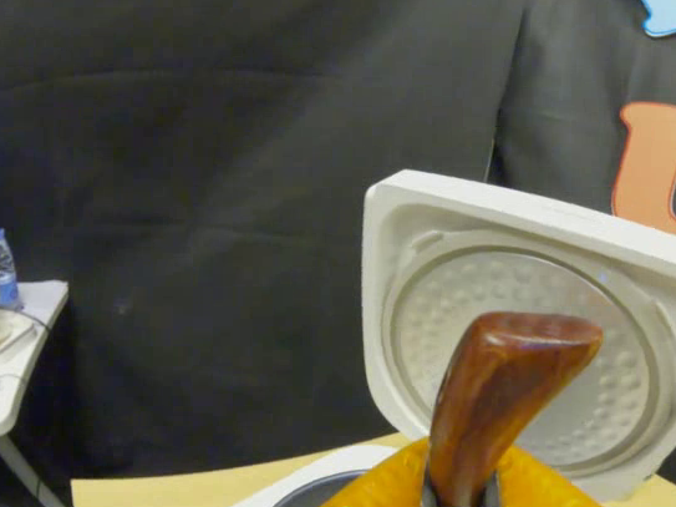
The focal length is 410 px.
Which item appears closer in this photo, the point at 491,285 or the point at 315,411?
the point at 491,285

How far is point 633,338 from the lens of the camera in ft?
0.448

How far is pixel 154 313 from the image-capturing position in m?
0.956

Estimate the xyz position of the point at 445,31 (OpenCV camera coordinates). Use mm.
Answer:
(162, -477, 621)

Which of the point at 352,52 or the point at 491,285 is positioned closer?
the point at 491,285

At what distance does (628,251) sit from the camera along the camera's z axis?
4.93 inches

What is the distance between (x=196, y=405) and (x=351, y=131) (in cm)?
91.8

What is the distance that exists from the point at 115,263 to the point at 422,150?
76.8 cm

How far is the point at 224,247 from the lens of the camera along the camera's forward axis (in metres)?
0.955

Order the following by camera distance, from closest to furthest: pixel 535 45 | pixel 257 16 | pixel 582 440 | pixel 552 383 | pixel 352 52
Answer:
pixel 552 383 < pixel 582 440 < pixel 535 45 < pixel 352 52 < pixel 257 16

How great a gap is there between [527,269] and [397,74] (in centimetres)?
64.9

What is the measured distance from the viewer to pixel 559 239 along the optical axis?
0.147 meters

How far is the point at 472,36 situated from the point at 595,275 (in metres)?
0.652

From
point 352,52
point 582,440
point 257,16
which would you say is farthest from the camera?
point 257,16

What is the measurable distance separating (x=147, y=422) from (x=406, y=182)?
1.163 meters

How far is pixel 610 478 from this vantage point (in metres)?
0.154

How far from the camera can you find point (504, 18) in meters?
0.586

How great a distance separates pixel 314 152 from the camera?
0.795 m

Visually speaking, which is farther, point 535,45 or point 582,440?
point 535,45

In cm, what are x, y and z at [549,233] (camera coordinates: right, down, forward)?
(8.8, -1.1, 14.9)

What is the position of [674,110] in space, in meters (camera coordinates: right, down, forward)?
(0.497, -0.281, 0.419)

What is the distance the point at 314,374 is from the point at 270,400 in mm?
189

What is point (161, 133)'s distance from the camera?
2.803 ft
